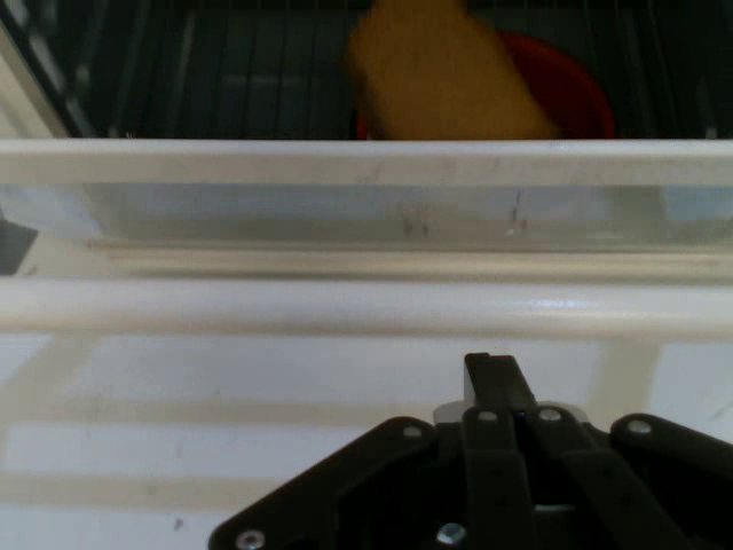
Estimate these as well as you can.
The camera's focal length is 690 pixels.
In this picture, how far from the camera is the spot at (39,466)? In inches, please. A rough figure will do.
18 inches.

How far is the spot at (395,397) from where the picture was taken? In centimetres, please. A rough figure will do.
Roughly 44 centimetres from the viewpoint.

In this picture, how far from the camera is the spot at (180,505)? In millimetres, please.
About 426 millimetres.

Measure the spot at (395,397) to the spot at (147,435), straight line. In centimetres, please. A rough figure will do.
The distance is about 16 centimetres.

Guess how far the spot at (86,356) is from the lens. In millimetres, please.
That's 489 millimetres.

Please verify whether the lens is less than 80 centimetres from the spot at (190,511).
yes

